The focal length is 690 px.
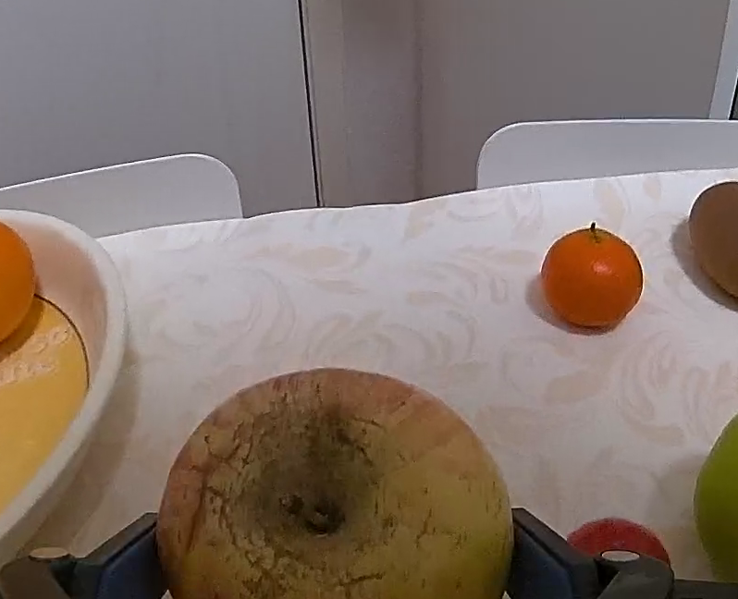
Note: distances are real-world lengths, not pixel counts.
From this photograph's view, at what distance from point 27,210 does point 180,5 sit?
2.868ft

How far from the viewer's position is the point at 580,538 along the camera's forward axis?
0.15 meters

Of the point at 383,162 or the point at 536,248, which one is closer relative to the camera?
the point at 536,248

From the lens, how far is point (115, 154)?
1.15m

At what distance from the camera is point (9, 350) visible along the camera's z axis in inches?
8.97

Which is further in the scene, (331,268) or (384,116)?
(384,116)

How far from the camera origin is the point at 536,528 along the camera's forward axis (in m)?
0.13

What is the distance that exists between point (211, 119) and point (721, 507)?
1119 mm

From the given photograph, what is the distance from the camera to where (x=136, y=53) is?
104.1 centimetres

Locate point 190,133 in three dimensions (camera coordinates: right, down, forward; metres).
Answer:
(-0.307, -0.293, 1.151)

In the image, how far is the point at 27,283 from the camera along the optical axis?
0.22 meters

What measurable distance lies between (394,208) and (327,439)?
0.608 ft

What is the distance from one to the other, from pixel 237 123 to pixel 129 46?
0.767ft

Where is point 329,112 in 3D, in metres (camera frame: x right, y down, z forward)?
(-0.066, -0.329, 1.178)

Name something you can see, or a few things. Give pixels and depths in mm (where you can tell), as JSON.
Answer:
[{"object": "plate", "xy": [87, 403], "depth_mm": 170}, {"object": "big russet apple", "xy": [337, 532], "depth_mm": 112}, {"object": "desk", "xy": [346, 301], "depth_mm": 252}, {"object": "red fruit", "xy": [619, 539]}]

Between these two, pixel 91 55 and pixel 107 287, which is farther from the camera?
pixel 91 55

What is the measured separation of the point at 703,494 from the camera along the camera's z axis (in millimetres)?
154

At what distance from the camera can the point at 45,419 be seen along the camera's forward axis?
202mm
